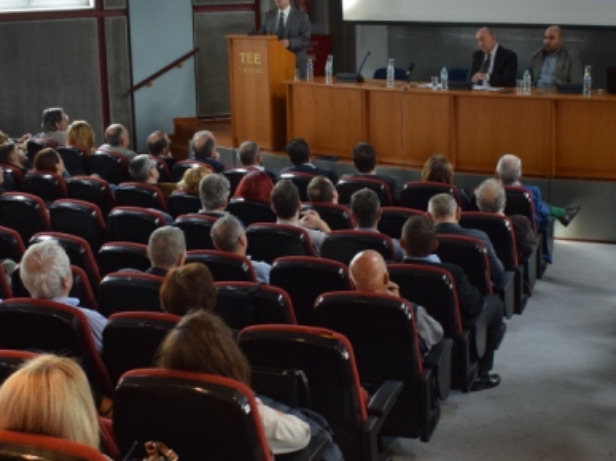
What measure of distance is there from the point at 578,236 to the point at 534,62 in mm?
2229

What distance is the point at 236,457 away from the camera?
11.4ft

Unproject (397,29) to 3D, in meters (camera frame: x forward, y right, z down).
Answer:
(13.69, 1.02, -2.30)

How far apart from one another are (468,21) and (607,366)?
6.45 m

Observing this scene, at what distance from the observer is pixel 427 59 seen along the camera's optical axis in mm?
13661

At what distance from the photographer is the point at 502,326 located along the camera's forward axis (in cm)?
622

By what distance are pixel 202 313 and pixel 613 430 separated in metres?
2.64

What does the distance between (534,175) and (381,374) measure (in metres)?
5.97

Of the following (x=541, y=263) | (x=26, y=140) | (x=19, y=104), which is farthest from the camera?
(x=19, y=104)

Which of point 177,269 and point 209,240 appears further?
point 209,240

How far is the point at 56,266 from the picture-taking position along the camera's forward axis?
4834 millimetres

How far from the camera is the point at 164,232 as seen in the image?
5.15 metres

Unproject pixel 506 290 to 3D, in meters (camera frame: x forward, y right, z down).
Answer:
(6.55, 1.10, 0.33)

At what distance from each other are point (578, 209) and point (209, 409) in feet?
23.7

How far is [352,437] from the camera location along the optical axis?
14.0 ft

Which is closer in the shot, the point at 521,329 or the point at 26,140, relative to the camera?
the point at 521,329

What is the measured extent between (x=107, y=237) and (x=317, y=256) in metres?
1.76

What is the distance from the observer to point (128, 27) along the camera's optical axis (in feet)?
46.4

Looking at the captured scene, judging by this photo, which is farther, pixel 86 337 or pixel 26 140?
pixel 26 140

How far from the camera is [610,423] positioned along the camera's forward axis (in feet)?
18.2

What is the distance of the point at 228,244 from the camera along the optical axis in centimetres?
549

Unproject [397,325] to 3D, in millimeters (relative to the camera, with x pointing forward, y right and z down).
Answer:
(4684, 354, 377)

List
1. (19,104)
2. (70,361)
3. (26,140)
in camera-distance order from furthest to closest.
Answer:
(19,104), (26,140), (70,361)
